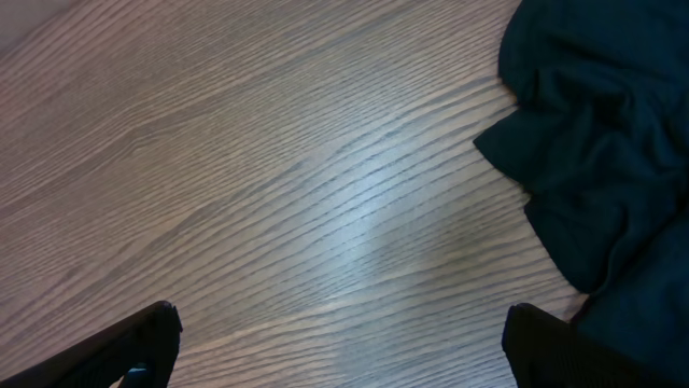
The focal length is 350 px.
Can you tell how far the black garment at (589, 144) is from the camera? About 0.24 m
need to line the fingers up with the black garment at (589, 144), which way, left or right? Right
